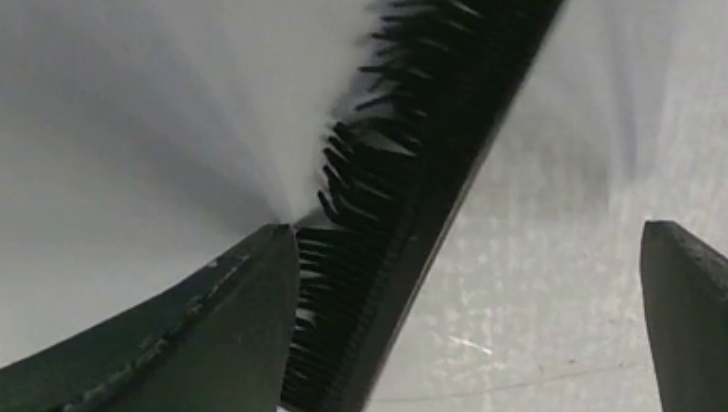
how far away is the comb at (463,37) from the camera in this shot 5.0 in
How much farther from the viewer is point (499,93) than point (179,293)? 0.9 in
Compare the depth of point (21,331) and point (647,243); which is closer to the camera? point (647,243)
